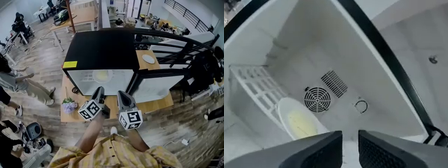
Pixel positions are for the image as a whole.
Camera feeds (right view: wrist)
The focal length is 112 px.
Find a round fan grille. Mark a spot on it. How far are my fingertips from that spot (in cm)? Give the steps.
Where the fingertips would meet: at (357, 129), depth ~ 11.0 cm
Round fan grille: at (316, 99), depth ~ 33.5 cm
Ahead = object depth - fingertip depth = 33.5 - 11.0 = 22.5 cm
Right of the fingertips ~ -10.8 cm
Down from the fingertips ~ 1.4 cm
Total distance = sqrt(ahead**2 + right**2 + down**2) = sqrt(22.5**2 + (-10.8)**2 + 1.4**2) = 25.0 cm
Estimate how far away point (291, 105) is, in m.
0.239
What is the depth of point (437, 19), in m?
1.851
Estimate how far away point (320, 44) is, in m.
0.333
